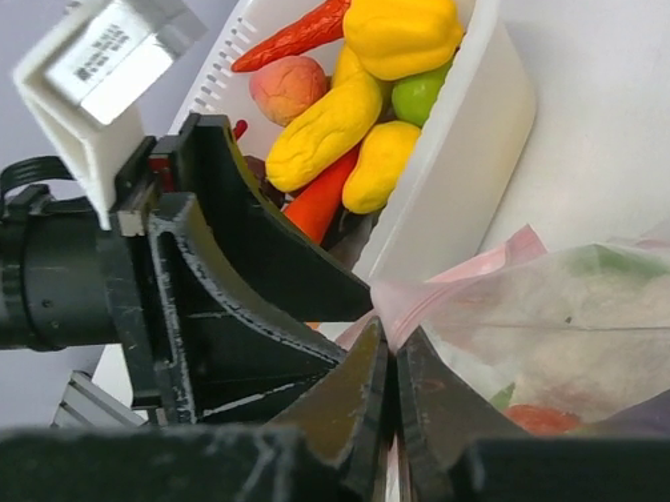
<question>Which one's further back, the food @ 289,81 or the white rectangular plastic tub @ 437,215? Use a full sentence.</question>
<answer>Between the white rectangular plastic tub @ 437,215 and the food @ 289,81, the one that lies farther from the camera is the food.</answer>
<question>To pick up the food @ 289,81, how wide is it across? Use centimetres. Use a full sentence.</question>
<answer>The span of the food @ 289,81 from edge to edge is 6.4cm.</answer>
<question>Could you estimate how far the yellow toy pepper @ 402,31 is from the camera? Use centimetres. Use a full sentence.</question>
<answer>The range from the camera to the yellow toy pepper @ 402,31 is 42.6cm.</answer>
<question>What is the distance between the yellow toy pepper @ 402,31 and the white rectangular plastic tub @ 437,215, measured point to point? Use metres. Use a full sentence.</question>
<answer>As the crow flies, the yellow toy pepper @ 402,31 to the white rectangular plastic tub @ 437,215 is 0.154m.</answer>
